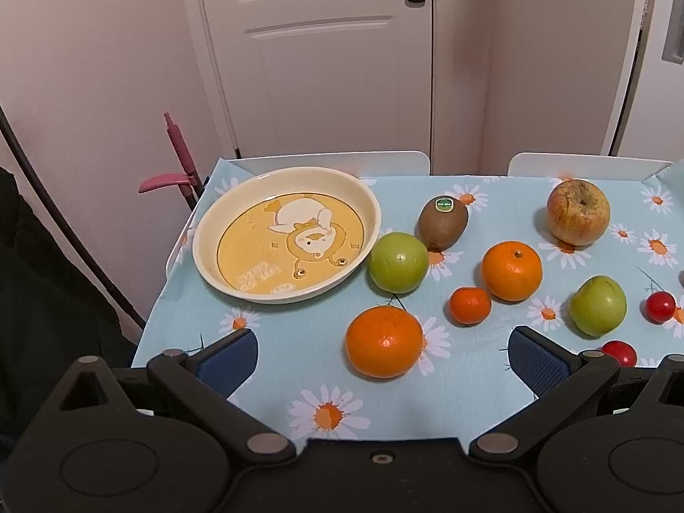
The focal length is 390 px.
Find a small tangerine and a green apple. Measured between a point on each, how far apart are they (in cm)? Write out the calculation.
Small tangerine: pixel (470, 305), depth ≈ 31.8 cm
Green apple: pixel (398, 263), depth ≈ 33.6 cm
Gap in the image plane ≈ 6.9 cm
Depth gap = 33.6 - 31.8 = 1.8 cm
Straight-line distance = √(gap in the image plane² + depth gap²) = √(6.9² + 1.8²) = 7.1 cm
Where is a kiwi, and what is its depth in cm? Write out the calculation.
Pixel: (443, 222)
Edge pixels: (422, 210), (460, 235)
Size in pixels = √((460 - 422)² + (235 - 210)²) = 45 px
Actual size ≈ 4.6 cm
Distance from the camera = focal length · actual size / size in pixels = 390 · 4.6 / 45 = 39.9 cm
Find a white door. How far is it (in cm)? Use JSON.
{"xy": [325, 12], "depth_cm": 108.1}
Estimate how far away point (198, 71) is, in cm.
117.4
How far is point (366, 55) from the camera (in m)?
1.187
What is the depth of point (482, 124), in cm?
136.6
